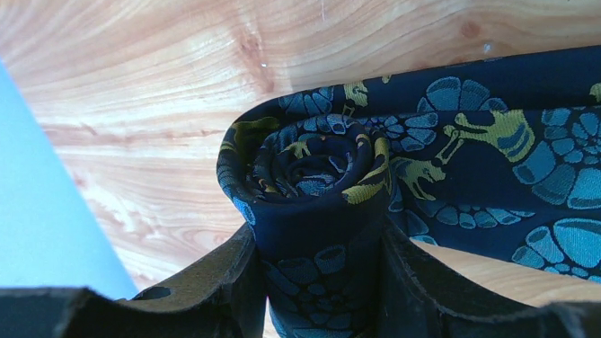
1. Figure out whether the blue-patterned fabric @ (521, 155) lies left or right of the hand. Reply in plain English.
Right, I think.
